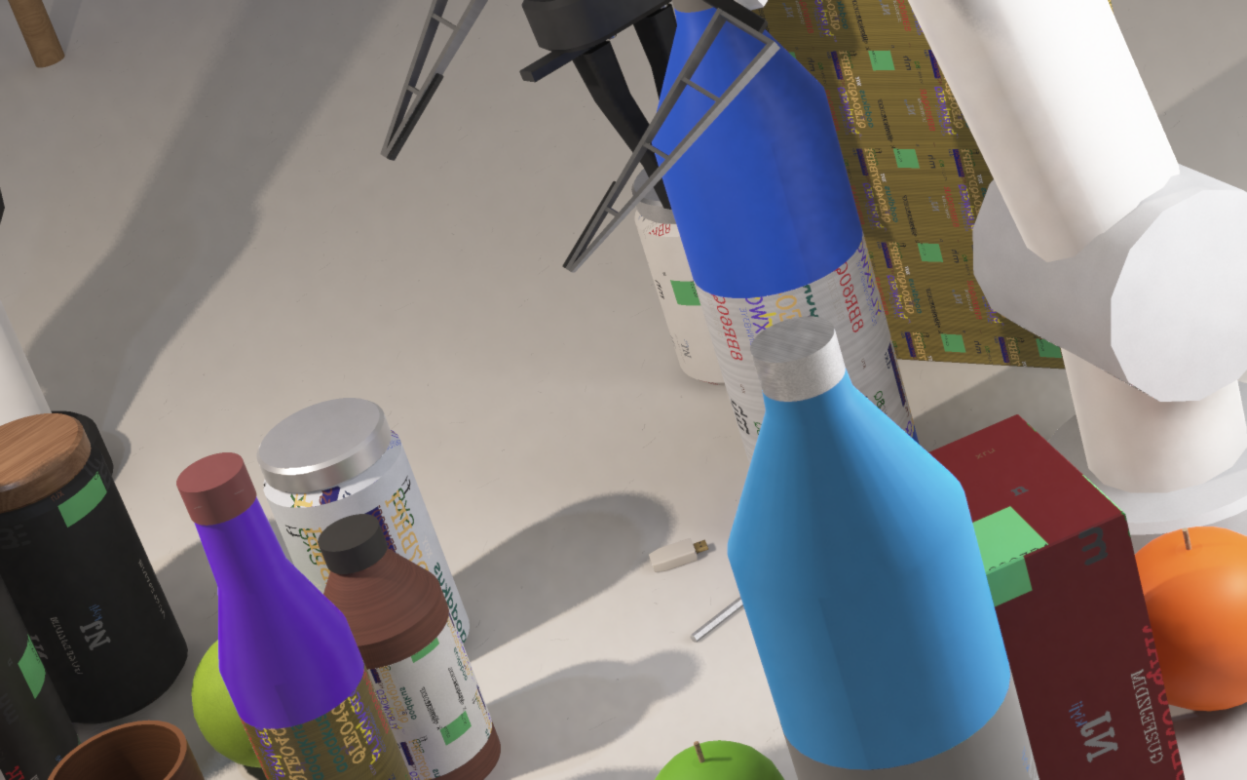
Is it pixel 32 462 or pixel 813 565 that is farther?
pixel 32 462

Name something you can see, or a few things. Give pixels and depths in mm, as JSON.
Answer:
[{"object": "bottle", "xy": [410, 653], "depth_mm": 1227}]

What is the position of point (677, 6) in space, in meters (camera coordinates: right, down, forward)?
(0.026, -0.181, 1.242)

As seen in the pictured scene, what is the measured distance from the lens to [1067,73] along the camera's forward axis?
1138 mm

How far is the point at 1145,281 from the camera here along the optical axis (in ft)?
3.852

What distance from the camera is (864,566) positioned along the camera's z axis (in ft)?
2.976

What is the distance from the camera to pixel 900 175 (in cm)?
142.8

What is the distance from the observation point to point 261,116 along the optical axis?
212.0 cm

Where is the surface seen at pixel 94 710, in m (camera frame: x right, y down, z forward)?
(-0.281, 0.170, 1.400)

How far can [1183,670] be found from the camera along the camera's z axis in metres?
1.128

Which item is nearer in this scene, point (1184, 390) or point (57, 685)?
point (1184, 390)

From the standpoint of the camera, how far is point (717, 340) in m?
1.318

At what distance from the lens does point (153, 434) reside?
66.48 inches

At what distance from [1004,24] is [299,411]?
0.432m

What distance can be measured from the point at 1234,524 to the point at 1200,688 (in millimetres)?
128

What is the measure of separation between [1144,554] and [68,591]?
558mm

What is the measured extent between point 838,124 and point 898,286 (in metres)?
0.103

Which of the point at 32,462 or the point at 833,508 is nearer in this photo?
the point at 833,508
